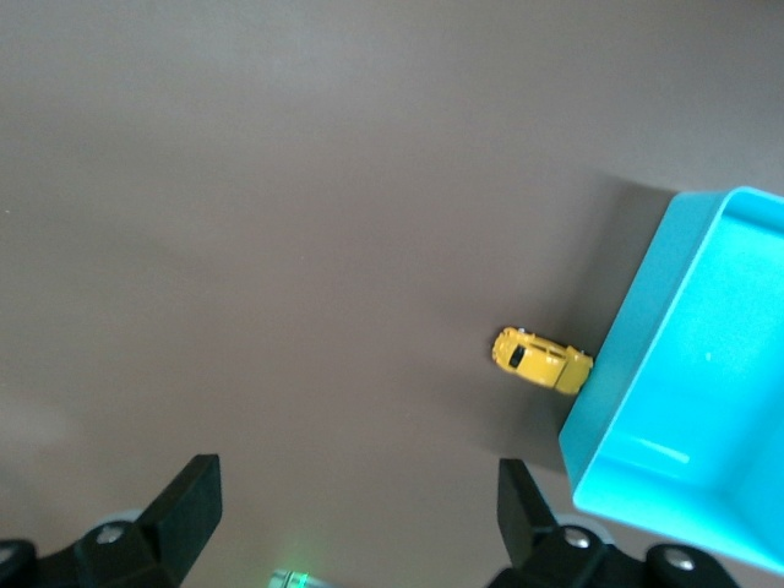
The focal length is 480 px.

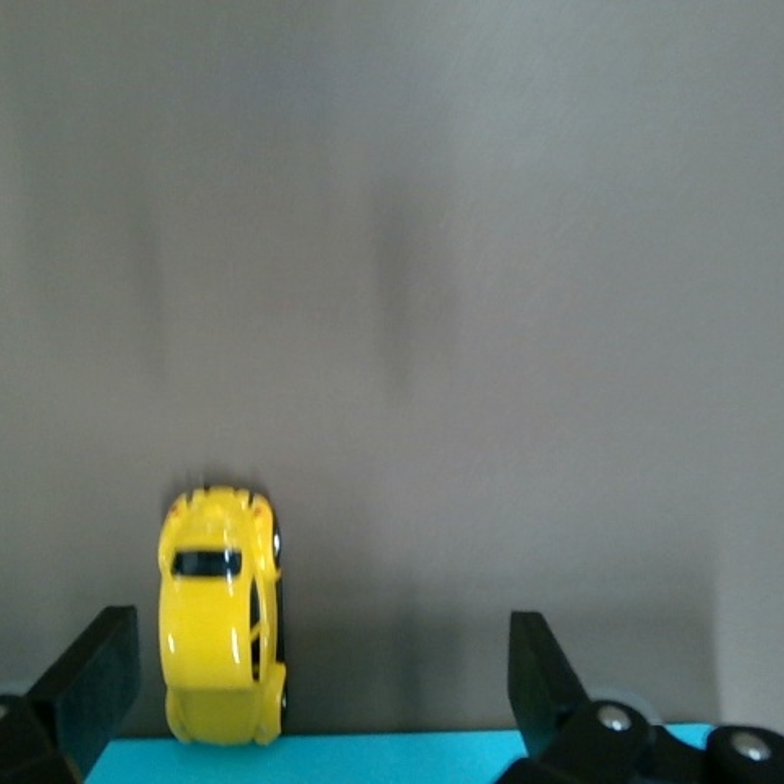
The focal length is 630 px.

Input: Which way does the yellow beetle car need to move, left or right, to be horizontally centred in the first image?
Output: left
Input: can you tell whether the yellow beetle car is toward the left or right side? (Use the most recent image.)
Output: left
